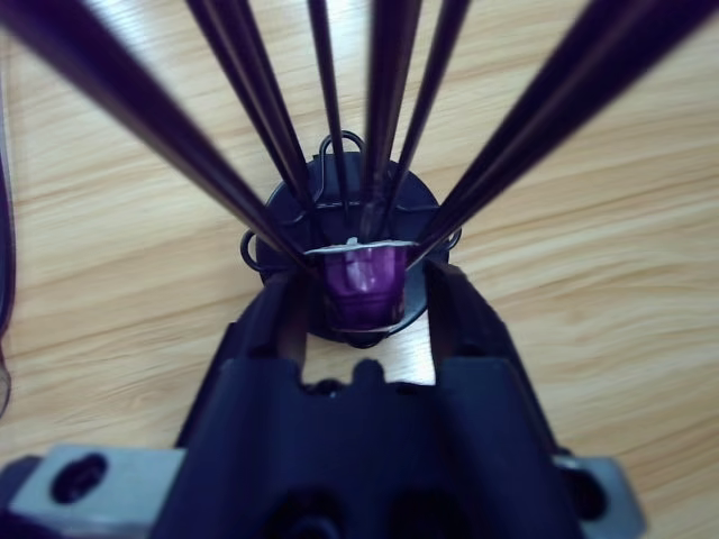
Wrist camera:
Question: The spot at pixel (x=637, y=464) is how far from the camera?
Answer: 190 millimeters.

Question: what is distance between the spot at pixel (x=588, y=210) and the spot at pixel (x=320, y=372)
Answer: 187 millimeters.

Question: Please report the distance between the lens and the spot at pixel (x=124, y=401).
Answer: 190 millimeters.

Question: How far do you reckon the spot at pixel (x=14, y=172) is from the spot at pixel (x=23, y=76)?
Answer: 66 millimeters.

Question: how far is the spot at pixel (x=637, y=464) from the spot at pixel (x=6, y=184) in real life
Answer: 415 millimeters.

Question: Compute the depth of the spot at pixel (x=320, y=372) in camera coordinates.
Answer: 193 millimeters.

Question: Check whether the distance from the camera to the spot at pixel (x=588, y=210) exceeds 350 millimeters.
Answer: No.

